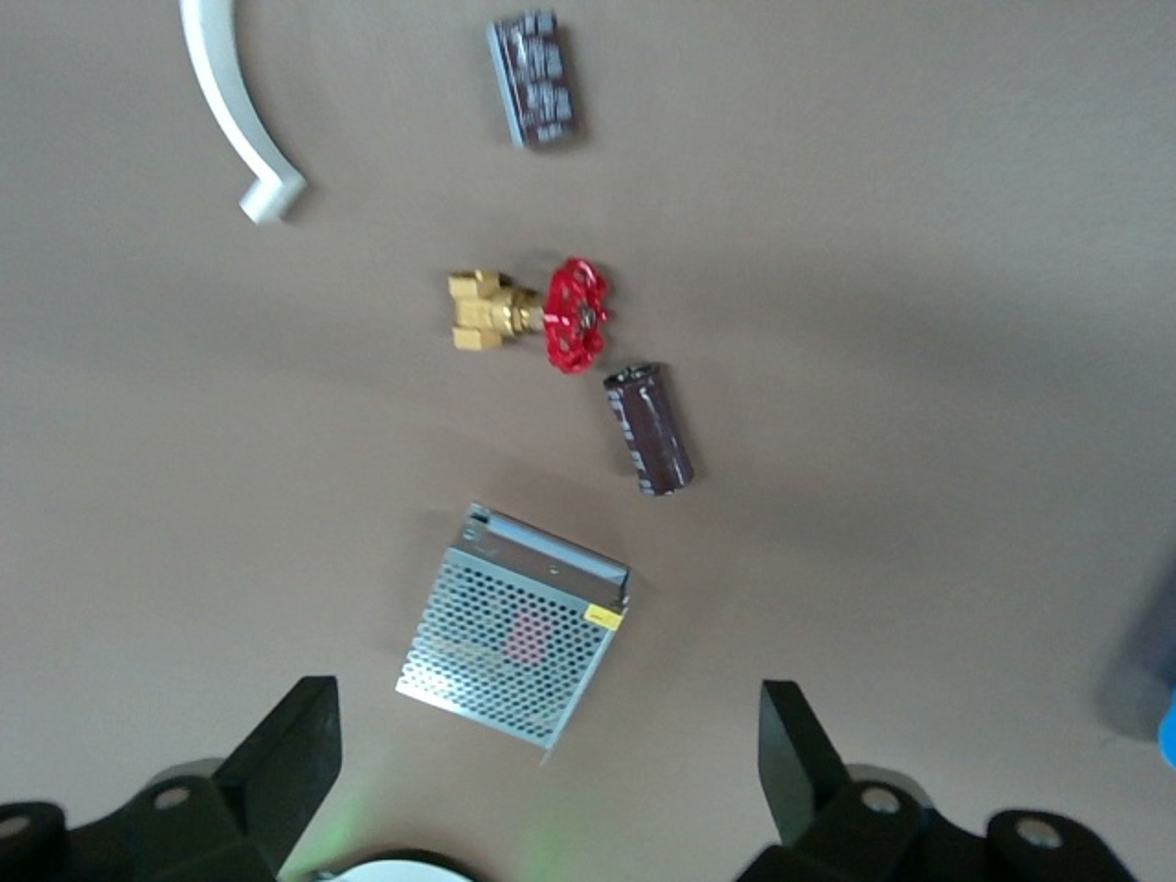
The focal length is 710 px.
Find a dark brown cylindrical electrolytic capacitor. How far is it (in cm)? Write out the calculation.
Location: (638, 399)
Opposite edges: (629, 366), (671, 492)
Apparent size = sqrt((671 - 629)**2 + (492 - 366)**2) = 133 px
Physical size ~ 6.6 cm
Distance = focal length * physical size / apparent size = 710 * 6.6 / 133 = 35.2 cm
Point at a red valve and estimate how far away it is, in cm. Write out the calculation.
Location: (574, 313)
Opposite edges: (576, 258), (576, 372)
Apparent size = 372 - 258 = 114 px
Physical size ~ 5.1 cm
Distance = focal length * physical size / apparent size = 710 * 5.1 / 114 = 31.8 cm
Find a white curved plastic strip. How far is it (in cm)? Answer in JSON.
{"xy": [210, 32], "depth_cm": 30.2}
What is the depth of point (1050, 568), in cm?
38.0
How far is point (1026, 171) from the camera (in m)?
0.307
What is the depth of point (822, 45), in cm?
29.7
